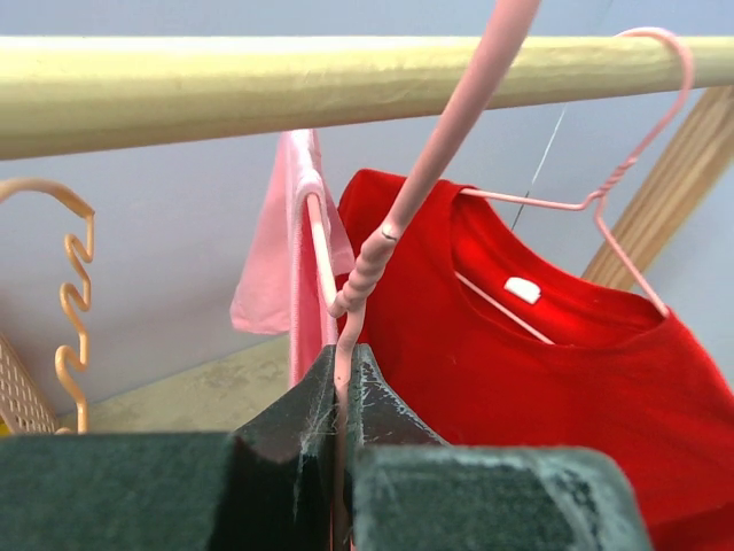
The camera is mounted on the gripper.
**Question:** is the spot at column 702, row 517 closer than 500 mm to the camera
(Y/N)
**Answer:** Y

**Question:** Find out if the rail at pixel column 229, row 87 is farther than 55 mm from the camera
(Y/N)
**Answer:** Y

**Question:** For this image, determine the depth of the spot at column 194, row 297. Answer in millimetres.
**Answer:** 618

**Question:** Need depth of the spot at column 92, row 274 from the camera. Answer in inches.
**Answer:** 20.2

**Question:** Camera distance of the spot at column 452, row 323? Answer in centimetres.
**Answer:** 41.3

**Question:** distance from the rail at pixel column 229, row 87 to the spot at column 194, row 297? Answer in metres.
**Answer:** 0.544

